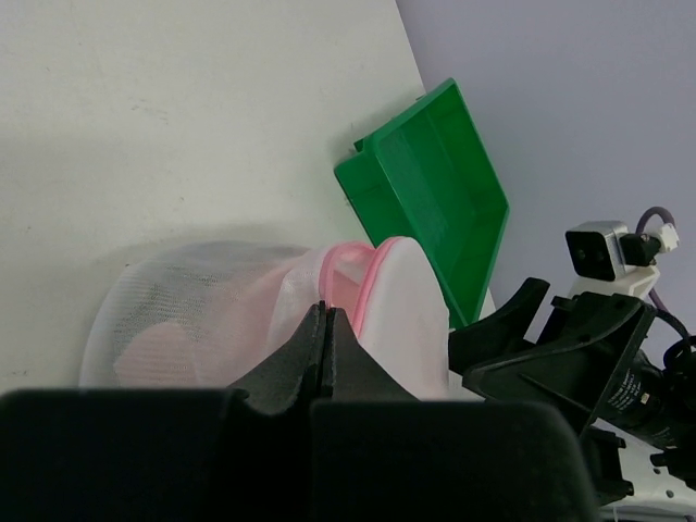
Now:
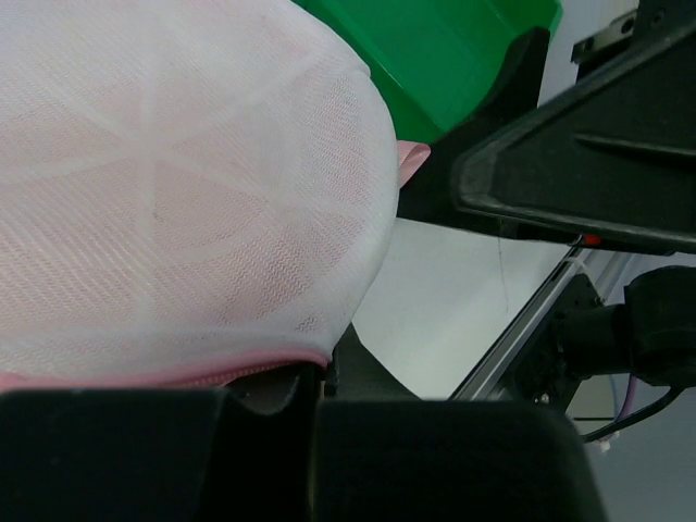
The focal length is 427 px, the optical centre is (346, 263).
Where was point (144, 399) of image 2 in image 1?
on the gripper
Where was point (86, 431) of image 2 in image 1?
on the gripper
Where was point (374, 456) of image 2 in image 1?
on the gripper
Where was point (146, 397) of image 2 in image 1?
on the gripper
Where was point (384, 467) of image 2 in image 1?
on the gripper
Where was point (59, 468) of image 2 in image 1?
on the gripper
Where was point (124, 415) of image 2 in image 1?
on the gripper
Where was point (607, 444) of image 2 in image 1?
out of view
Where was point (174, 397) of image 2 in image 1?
on the gripper
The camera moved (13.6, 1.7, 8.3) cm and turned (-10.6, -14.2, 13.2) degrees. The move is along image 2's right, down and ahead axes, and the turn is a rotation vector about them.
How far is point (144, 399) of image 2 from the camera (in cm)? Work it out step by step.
Same point in image 1: it moves with the camera, so can't triangulate
Estimated depth ≈ 3.4 cm
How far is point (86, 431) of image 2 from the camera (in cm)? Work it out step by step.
Same point in image 1: it moves with the camera, so can't triangulate
Estimated depth ≈ 3.2 cm
